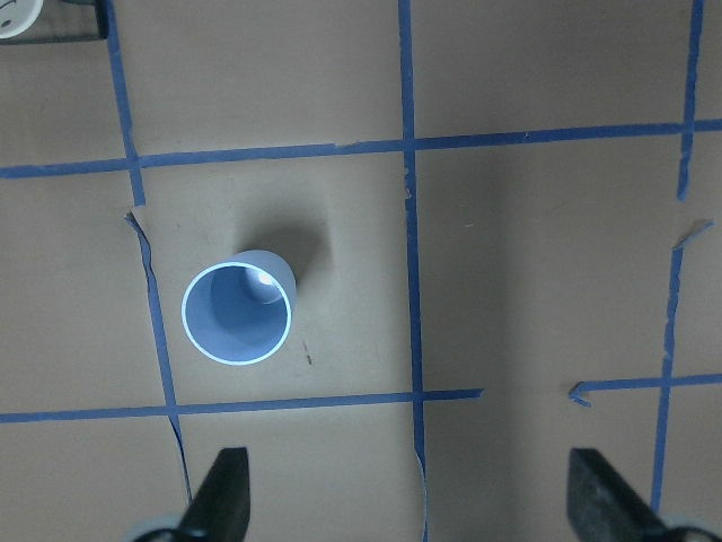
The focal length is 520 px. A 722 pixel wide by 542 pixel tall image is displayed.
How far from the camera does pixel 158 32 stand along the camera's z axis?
43.0 centimetres

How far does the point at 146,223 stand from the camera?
47.1cm

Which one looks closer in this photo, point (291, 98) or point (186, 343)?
point (291, 98)

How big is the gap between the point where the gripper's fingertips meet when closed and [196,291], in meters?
0.272

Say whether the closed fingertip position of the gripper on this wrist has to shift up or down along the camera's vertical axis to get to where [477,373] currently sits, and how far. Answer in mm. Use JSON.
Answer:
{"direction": "down", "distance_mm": 42}

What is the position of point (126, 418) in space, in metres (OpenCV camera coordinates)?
(-0.238, 0.148, 0.520)

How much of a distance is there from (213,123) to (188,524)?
39.4 centimetres

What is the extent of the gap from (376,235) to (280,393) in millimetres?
184

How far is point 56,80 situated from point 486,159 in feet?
1.222

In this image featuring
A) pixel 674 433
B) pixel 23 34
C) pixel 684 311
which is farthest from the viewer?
pixel 674 433

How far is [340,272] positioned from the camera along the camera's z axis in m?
0.482

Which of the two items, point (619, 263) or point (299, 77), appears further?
point (619, 263)

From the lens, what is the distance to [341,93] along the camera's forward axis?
0.442m

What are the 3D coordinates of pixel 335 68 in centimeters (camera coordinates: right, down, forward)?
(-2.5, -16.9, 43.7)

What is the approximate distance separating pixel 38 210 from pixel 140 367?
0.170 meters

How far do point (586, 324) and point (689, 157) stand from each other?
0.172 metres

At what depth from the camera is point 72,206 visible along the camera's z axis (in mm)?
466

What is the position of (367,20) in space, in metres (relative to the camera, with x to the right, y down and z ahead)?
(0.001, -0.204, 0.427)

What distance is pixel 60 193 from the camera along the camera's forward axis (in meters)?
0.463

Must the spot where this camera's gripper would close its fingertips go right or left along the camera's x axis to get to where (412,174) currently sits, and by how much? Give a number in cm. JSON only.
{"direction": "right", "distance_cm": 2.9}

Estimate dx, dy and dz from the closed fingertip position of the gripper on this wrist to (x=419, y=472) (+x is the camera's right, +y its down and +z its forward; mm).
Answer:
(43, 149, 374)

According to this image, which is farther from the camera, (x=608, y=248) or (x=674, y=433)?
(x=674, y=433)

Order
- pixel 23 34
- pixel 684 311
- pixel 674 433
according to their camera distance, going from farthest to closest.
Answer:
1. pixel 674 433
2. pixel 684 311
3. pixel 23 34

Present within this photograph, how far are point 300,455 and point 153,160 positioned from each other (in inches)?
12.46

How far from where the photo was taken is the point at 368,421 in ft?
1.707

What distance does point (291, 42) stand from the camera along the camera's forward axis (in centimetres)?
43.2

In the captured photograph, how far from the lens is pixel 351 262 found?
1.574ft
